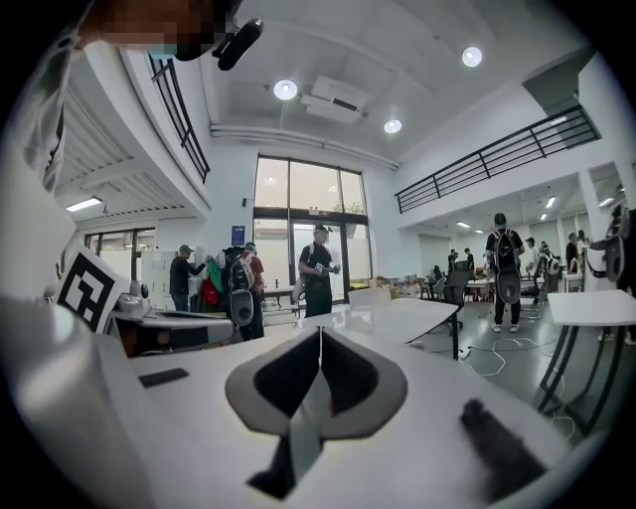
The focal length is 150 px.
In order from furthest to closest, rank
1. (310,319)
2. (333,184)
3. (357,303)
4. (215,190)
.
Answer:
(333,184), (215,190), (357,303), (310,319)

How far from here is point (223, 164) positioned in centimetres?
321.2

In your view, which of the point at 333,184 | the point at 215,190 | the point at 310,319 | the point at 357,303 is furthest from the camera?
the point at 333,184

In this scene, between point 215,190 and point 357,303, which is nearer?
point 357,303

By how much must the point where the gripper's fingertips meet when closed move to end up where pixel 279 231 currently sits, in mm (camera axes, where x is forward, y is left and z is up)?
(3759, 1084, 671)

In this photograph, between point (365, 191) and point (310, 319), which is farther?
point (365, 191)

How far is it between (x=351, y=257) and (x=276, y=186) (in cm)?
303.2

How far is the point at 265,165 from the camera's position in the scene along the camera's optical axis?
388.4 centimetres

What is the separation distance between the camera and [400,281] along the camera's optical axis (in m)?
4.205

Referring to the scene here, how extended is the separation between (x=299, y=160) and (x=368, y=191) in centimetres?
245.6

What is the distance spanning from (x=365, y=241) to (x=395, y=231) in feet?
3.927

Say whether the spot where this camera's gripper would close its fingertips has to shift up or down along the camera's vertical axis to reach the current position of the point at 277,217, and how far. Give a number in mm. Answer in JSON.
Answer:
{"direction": "up", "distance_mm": 1038}

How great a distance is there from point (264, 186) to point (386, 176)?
4352 mm

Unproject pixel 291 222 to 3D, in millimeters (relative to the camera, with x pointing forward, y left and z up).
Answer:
(3971, 794, 875)

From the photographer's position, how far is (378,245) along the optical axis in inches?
180.10

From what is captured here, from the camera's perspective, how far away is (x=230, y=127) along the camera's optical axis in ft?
9.509

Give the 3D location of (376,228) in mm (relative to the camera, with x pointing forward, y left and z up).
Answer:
(4614, -1762, 844)

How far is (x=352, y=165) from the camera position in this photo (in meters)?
4.711

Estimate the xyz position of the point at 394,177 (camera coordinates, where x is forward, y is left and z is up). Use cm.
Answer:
(519.7, -286.5, 303.1)

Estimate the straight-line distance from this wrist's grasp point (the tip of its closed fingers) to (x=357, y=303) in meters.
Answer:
1.466

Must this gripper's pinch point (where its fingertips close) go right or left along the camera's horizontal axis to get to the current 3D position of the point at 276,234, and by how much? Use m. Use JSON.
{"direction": "left", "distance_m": 1.154}

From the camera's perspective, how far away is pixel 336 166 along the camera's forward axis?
4713 mm

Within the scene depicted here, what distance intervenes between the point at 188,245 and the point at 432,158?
711.4 cm

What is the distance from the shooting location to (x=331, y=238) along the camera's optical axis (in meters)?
4.389

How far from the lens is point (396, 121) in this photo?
10.272ft

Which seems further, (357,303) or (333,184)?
(333,184)

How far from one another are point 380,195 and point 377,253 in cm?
206.0
